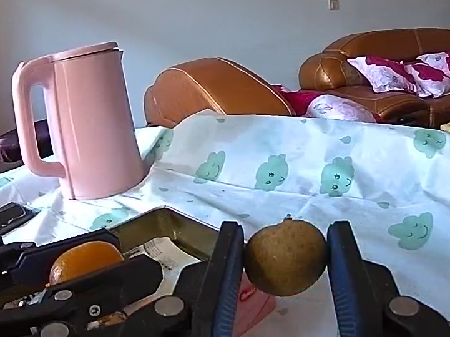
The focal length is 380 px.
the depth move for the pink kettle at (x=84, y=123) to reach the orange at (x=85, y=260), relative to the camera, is closer
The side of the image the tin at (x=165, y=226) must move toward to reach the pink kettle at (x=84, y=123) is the left.
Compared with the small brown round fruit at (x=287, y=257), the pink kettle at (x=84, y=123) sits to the left in the photo.
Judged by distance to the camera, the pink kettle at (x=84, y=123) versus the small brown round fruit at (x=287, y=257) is farther.
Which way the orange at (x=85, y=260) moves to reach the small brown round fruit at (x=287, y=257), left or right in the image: right.
